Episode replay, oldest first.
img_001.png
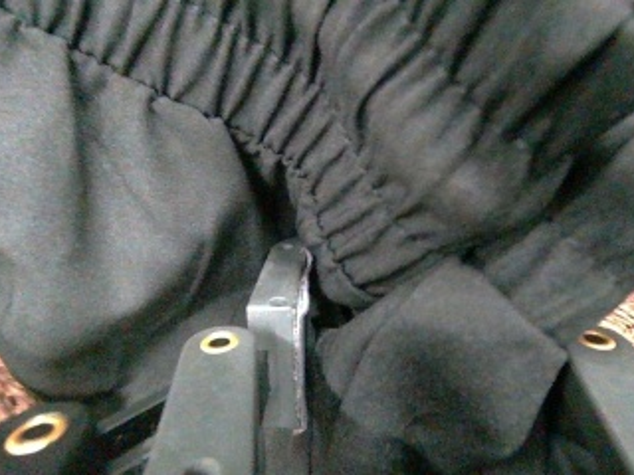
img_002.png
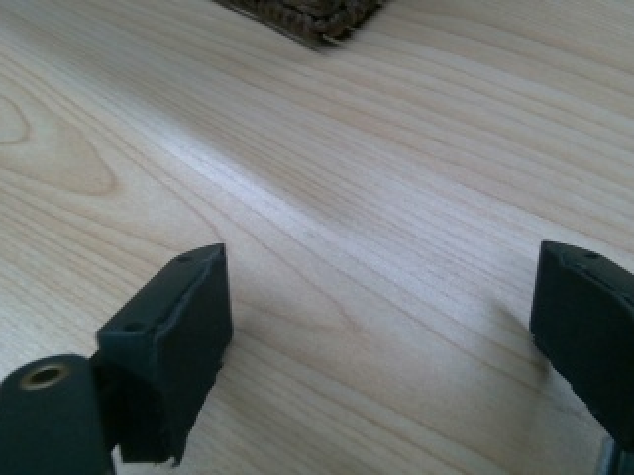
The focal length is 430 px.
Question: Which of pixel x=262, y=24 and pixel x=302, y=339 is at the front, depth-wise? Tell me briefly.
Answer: The closer one is pixel x=302, y=339.

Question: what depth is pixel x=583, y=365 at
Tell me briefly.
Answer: Pixel x=583, y=365 sits about 7.3 centimeters away.

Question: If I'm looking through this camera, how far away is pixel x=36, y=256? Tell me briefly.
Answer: Its depth is about 12.0 centimeters.

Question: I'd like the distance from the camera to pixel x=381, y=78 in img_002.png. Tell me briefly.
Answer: 14.8 centimeters or so.

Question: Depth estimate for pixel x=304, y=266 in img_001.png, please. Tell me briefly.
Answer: The depth is 10.0 centimeters.

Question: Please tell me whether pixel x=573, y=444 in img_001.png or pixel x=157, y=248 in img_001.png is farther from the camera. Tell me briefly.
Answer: Farther: pixel x=157, y=248 in img_001.png

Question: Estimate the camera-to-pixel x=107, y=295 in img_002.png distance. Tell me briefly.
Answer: Roughly 11.3 centimeters from the viewpoint.

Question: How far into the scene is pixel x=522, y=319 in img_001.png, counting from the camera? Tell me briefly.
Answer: It's about 6.5 centimeters away.

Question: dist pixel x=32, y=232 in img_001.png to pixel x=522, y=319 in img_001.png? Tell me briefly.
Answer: Just about 10.5 centimeters.

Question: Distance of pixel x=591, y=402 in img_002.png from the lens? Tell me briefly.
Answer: Roughly 7.1 centimeters from the viewpoint.

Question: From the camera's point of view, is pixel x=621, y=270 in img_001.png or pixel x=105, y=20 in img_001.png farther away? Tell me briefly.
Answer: It's pixel x=105, y=20 in img_001.png.

